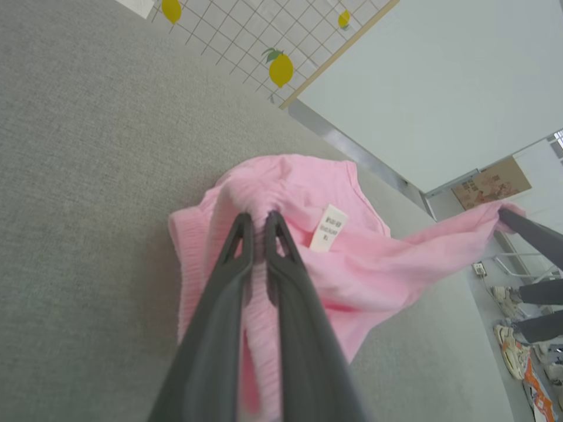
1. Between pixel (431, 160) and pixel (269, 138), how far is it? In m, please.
1.399 m.
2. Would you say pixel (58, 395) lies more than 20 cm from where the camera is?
No.
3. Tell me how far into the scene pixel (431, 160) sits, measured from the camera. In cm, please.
149.0 cm.
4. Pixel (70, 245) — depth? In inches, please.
5.5 in.
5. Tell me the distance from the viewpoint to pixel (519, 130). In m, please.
1.361 m.
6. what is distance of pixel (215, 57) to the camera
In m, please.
0.772 m.
